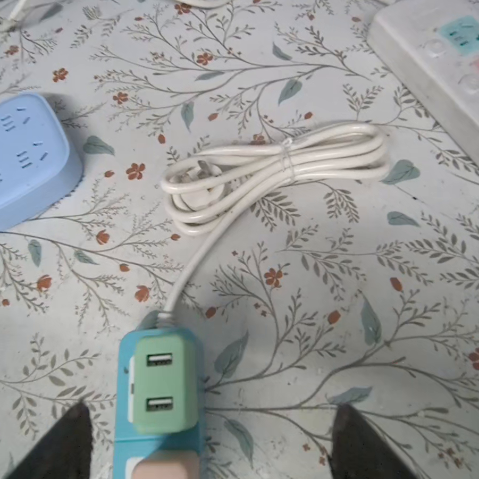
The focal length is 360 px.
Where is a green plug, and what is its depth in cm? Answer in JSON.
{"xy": [165, 388], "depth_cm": 16.6}
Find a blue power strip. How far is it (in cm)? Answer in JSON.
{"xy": [133, 445], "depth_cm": 19.8}
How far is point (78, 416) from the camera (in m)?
0.086
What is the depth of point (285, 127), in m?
0.313
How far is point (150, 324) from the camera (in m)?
0.254
